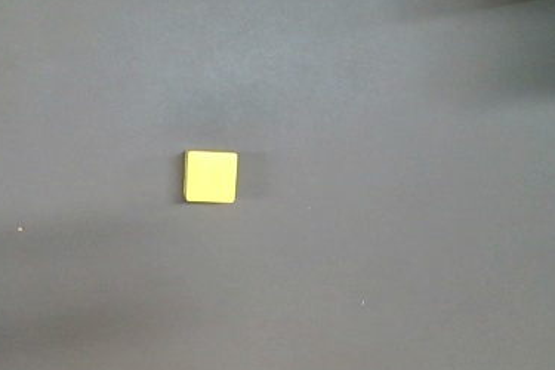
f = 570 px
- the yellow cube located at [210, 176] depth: 57.5 cm.
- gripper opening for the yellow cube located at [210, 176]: 5.5 cm.
